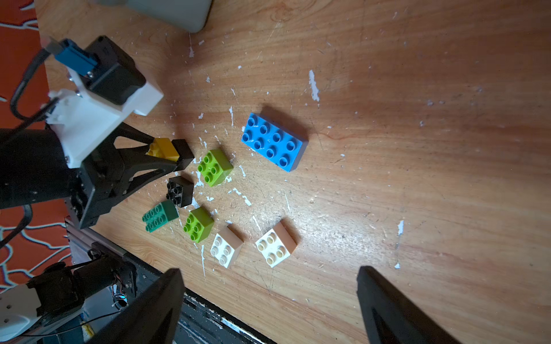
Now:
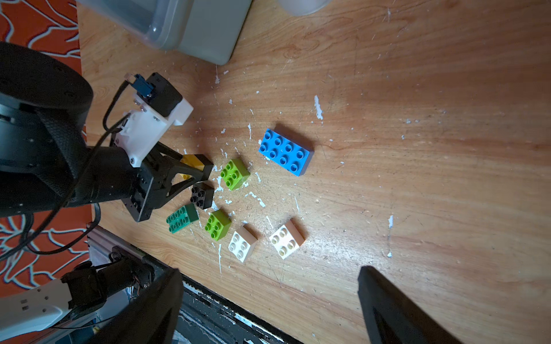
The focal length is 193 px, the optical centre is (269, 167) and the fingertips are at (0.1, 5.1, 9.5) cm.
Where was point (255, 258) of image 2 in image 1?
[242, 262]
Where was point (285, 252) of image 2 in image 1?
[274, 260]
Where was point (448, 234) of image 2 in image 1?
[473, 246]
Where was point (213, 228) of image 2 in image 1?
[193, 229]
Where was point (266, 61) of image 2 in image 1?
[249, 26]
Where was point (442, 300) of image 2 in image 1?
[458, 321]
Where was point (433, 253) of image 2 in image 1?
[451, 267]
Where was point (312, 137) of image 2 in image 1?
[305, 123]
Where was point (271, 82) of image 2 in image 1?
[255, 54]
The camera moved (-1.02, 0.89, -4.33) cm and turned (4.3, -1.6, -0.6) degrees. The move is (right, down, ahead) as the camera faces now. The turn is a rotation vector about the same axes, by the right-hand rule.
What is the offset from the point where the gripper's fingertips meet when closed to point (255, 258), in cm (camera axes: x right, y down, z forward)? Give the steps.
Same point in image 1: (242, 262)
Lens distortion: small
Corrected for the turn = (242, 262) rotated by (-4.3, 1.6, 0.6) degrees = (245, 280)
Parallax in y = 280 - 258 = 22 px
Pixels from centre = 280 - 167 = 113 px
Depth = (focal length * move down - pixels from centre * move ahead) / parallax = (193 * 0.89 - 113 * (-4.33)) / 22 = (171.77 - (-489.29)) / 22 = 661.06 / 22 = 30.0 cm
Right of the camera: about -2.2 cm
Down from the camera: about 13.2 cm
From the fingertips = (right, down, depth) - fingertips = (-2.2, 13.2, 30.0) - (0.1, 5.1, 9.5) = (-2.3, 8.1, 20.5) cm
Between the fingers? no
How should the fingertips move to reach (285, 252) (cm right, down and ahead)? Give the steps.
Same point in image 1: (274, 260)
Lens distortion: small
Corrected for the turn = (274, 260) rotated by (-4.3, 1.6, 0.6) degrees = (279, 279)
Parallax in y = 279 - 252 = 27 px
Pixels from centre = 279 - 167 = 112 px
Depth = (focal length * move down - pixels from centre * move ahead) / parallax = (193 * 0.89 - 112 * (-4.33)) / 27 = (171.77 - (-484.96)) / 27 = 656.73 / 27 = 24.3 cm
Right of the camera: about 2.0 cm
Down from the camera: about 9.9 cm
From the fingertips = (right, down, depth) - fingertips = (2.0, 9.9, 24.3) - (0.1, 5.1, 9.5) = (1.9, 4.8, 14.8) cm
Between the fingers? no
